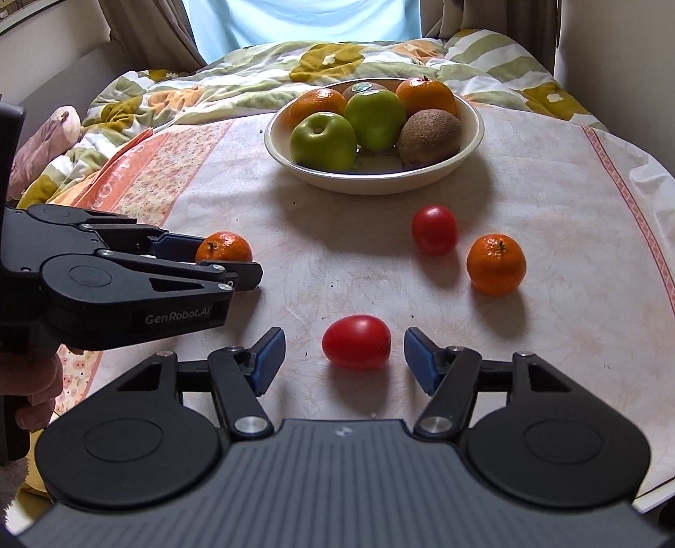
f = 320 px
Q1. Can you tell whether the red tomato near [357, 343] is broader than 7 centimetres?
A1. No

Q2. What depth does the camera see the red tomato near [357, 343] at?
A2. Depth: 15.2 centimetres.

